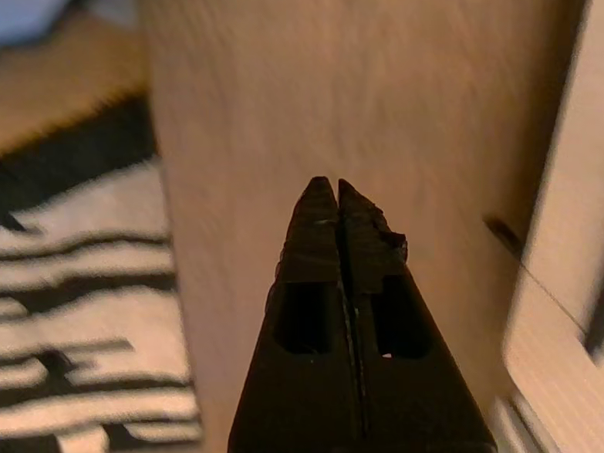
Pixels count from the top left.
[request] What's nearer the camera in this picture, the spot at (487,153) or the spot at (0,147)? Tell me briefly.
[reply] The spot at (0,147), it seems.
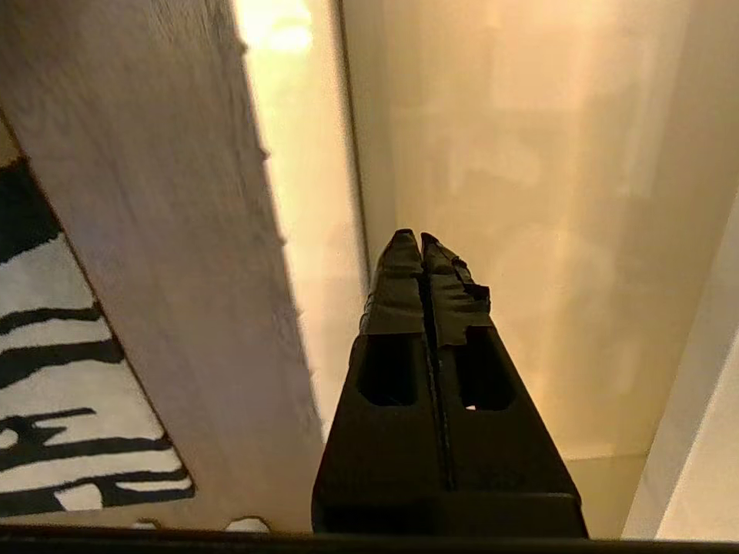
[request] What's nearer the camera in this picture, the spot at (129,192) or the spot at (0,453)? Tell me briefly.
[reply] The spot at (129,192), it seems.
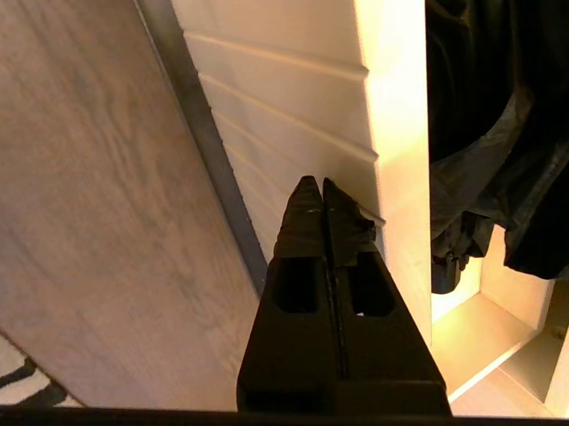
[request] What's nearer the camera in this picture, the spot at (494,383) or the spot at (83,208)? Tell me briefly.
[reply] The spot at (494,383), it seems.
